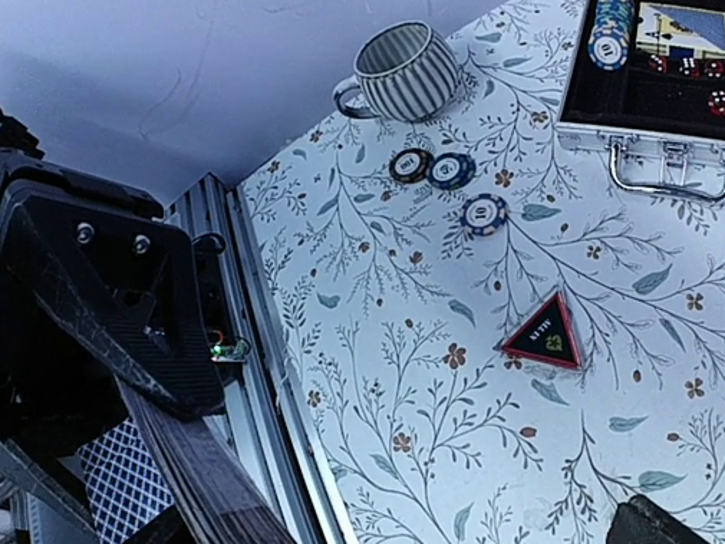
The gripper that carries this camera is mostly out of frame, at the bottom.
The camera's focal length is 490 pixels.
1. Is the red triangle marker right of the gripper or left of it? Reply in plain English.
Easy: right.
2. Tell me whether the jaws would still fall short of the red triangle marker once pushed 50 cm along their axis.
Nope.
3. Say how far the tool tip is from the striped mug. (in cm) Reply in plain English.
The gap is 41.6 cm.
